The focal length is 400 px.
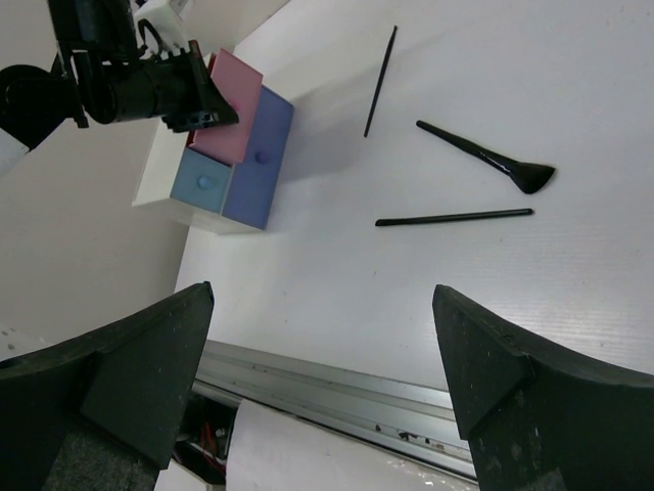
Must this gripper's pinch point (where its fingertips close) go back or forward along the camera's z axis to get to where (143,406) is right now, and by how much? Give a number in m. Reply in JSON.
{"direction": "back", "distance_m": 0.050}

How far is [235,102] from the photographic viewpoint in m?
0.534

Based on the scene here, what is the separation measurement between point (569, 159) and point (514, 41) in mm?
153

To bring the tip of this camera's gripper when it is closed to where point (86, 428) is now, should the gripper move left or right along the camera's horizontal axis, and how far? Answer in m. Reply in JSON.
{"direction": "left", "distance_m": 0.042}

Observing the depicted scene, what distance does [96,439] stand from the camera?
80 mm

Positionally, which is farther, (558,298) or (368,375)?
(368,375)

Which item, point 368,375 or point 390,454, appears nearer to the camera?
point 390,454

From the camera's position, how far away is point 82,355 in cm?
8.0

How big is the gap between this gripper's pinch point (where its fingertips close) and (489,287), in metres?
0.250

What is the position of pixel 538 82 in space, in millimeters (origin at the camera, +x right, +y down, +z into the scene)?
(189, -150, 373)

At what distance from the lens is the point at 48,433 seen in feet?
0.219

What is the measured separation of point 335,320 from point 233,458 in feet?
0.809

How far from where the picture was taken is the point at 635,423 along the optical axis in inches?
1.98

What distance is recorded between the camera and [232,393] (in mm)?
604

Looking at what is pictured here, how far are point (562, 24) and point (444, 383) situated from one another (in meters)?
0.351

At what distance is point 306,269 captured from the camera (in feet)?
1.794

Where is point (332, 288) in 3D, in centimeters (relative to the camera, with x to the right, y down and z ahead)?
(-0.4, 5.7, 49.8)

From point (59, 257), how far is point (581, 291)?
857 mm

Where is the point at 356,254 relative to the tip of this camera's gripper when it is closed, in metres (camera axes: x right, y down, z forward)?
(0.030, -0.005, 0.337)

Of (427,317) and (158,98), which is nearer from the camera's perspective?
(427,317)

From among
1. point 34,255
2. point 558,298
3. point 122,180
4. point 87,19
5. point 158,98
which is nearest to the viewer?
point 558,298

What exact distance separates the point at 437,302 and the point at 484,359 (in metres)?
0.048

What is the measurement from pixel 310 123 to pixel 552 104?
1.234 ft

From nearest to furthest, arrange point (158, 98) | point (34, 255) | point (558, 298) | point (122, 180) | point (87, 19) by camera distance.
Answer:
1. point (558, 298)
2. point (87, 19)
3. point (158, 98)
4. point (34, 255)
5. point (122, 180)

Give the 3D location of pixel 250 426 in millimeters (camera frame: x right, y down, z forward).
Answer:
(-112, 242, 526)

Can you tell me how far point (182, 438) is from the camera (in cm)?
59.0

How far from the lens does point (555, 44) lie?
1.217ft
